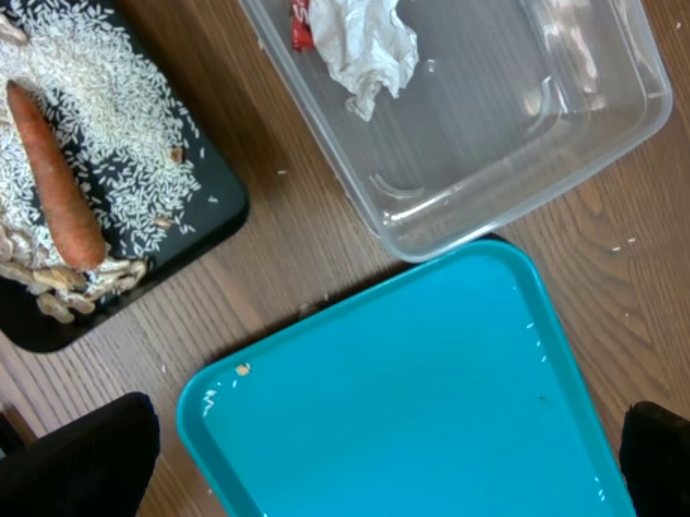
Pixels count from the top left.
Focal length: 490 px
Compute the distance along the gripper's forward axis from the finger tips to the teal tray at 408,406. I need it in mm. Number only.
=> 231
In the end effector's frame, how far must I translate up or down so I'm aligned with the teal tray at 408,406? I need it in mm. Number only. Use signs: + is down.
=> 220
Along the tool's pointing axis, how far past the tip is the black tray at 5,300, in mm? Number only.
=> 212
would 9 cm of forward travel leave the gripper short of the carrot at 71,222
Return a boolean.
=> True
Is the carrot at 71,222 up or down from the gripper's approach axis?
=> down
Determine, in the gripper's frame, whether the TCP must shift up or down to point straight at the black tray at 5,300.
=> down
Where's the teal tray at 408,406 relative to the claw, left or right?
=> right
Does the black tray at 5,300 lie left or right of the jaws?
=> left
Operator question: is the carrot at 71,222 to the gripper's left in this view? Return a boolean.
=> True
